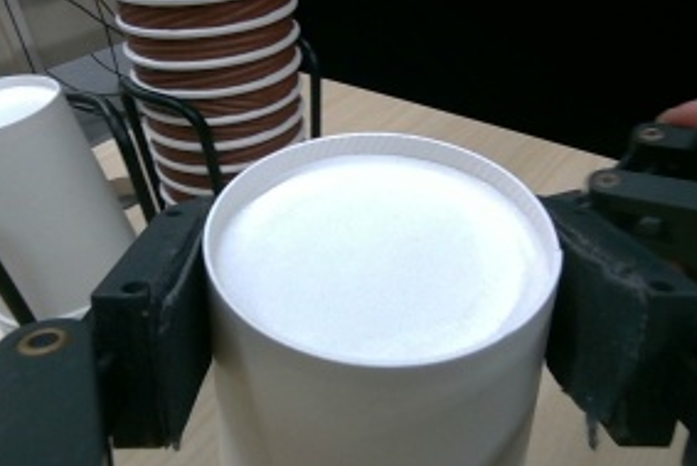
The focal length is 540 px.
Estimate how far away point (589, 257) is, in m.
0.080
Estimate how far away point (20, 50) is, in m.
1.453
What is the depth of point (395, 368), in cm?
6.7
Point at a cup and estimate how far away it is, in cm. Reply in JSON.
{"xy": [382, 257], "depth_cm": 8.6}
